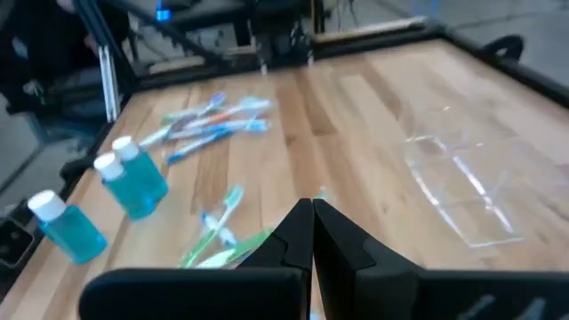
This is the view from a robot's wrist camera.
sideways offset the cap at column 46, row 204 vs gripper 9.4 in left, approximately.
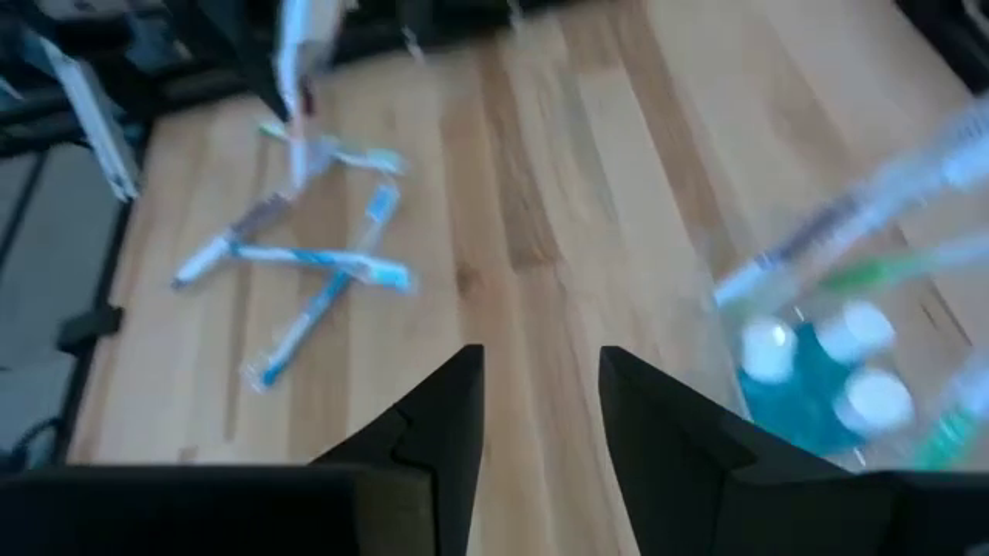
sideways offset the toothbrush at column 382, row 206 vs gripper 4.3 in left, approximately.
